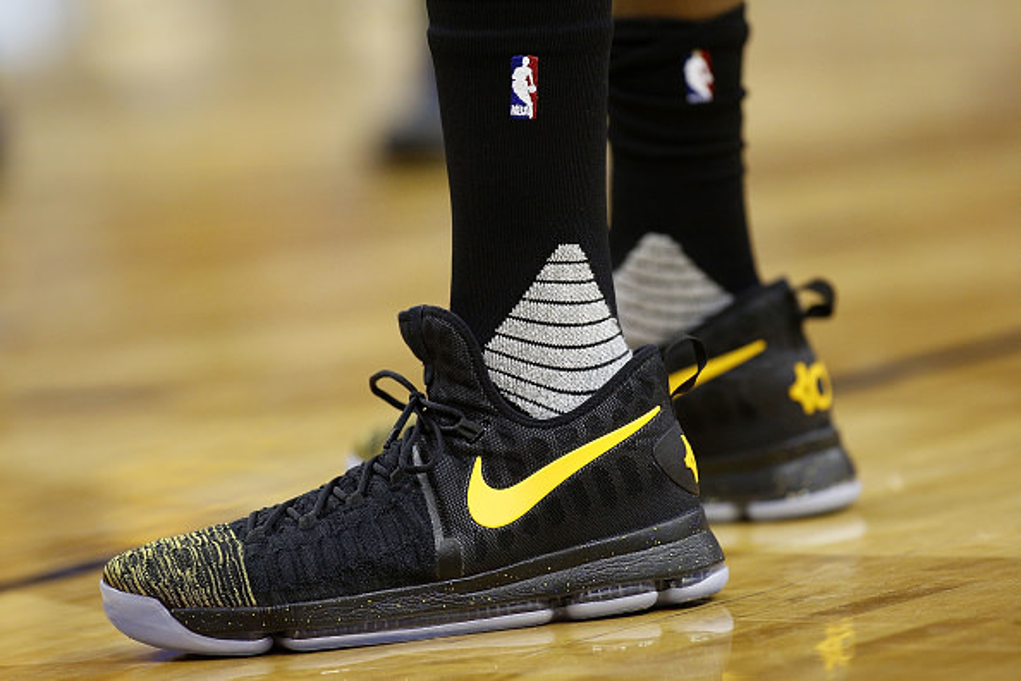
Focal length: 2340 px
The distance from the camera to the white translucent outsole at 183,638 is 116.8 centimetres.
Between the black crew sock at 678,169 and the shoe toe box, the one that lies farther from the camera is the black crew sock.
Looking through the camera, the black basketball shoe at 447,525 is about 118.9 centimetres away.
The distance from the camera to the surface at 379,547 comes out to 118.2 centimetres.
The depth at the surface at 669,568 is 121.4 centimetres.
